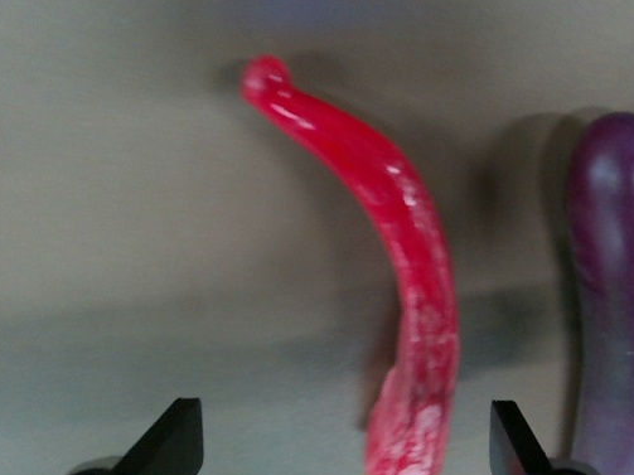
Q: Suppose the lens faces south horizontally: is the red chili pepper near (427, 296) more to the east or west of the image centre?
A: west
Q: If you stood opposite the camera facing the lens, which side is the red chili pepper near (427, 296) on, left or right?
A: left
